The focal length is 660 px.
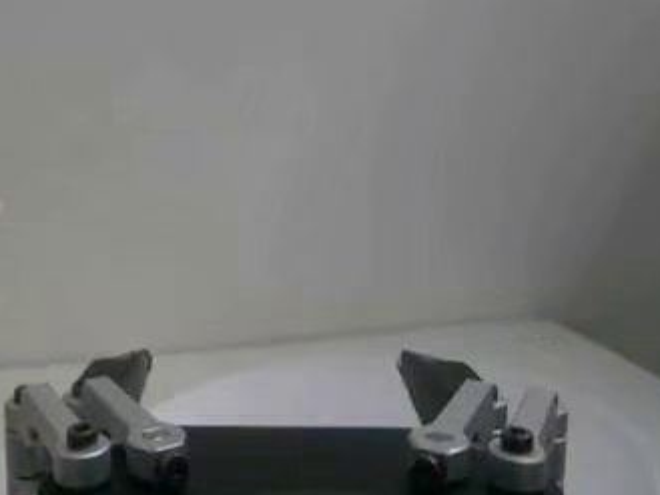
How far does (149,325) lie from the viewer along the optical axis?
70.0cm

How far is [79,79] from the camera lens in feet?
2.112

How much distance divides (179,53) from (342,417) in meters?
0.395

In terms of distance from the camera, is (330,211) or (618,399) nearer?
(618,399)

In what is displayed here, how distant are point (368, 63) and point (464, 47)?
10.3 cm

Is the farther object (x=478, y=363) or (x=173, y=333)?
(x=173, y=333)

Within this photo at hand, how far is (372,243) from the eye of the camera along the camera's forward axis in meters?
0.722

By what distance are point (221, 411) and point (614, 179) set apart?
50.9 cm

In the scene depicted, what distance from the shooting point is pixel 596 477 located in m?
0.384

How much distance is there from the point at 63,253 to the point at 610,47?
2.047 ft

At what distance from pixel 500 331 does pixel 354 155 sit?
0.239 meters

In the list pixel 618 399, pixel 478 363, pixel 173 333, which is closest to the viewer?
pixel 618 399

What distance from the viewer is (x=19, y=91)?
2.087ft

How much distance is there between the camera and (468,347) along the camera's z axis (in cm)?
67.0

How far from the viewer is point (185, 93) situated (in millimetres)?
663

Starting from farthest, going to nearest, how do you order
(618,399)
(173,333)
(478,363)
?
(173,333) > (478,363) > (618,399)

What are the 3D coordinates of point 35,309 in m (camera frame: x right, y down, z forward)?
(-0.318, 0.068, 0.679)

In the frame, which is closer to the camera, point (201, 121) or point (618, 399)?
point (618, 399)

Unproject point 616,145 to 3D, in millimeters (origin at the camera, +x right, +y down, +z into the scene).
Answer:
(306, -112, 746)

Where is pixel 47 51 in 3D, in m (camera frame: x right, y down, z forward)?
(-0.291, -0.202, 0.634)

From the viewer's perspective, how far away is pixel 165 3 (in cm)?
64.6

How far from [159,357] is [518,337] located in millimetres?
370

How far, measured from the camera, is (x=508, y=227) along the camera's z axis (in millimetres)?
742
